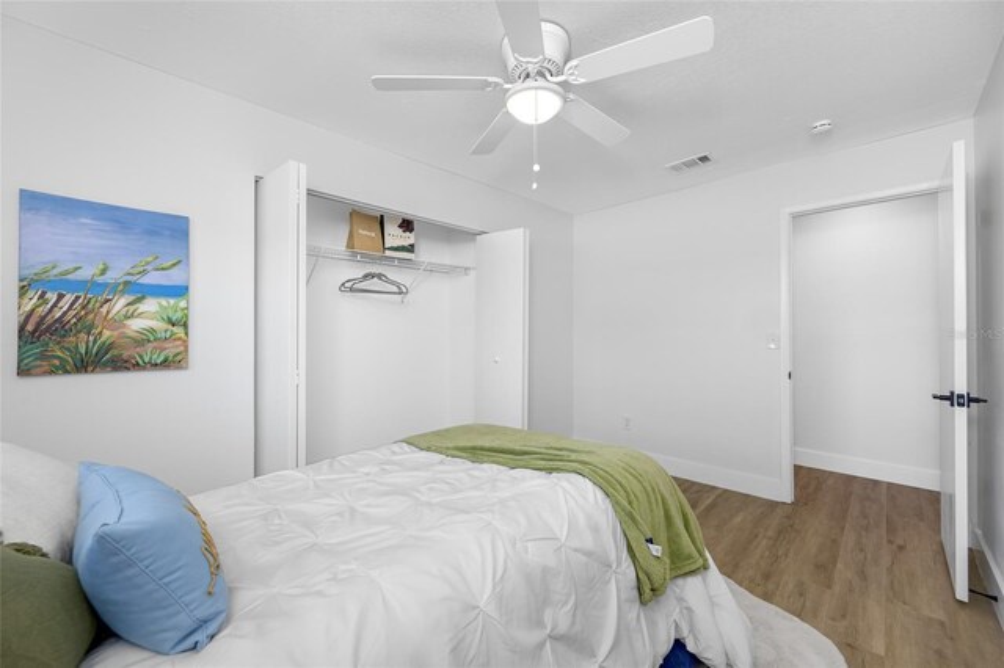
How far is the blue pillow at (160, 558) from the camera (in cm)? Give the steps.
Opposite edges: (150, 475), (150, 651)
Real size ~ 32.2 cm
Size in pixels = 651 - 475 = 176 px
Focal length ~ 450 px
Depth = focal length * real size / size in pixels = 450 * 32.2 / 176 = 82.3 cm
